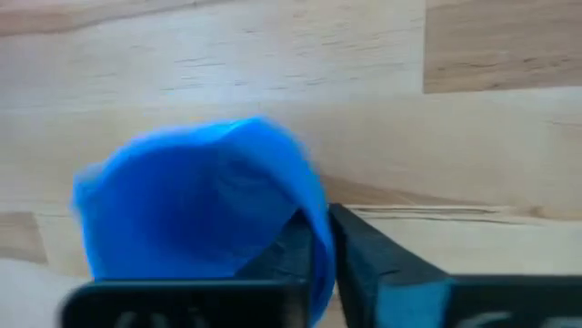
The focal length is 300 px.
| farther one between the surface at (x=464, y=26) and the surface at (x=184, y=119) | the surface at (x=184, y=119) |
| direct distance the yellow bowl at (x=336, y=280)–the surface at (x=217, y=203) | not in frame |
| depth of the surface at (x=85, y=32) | 12.4 cm |
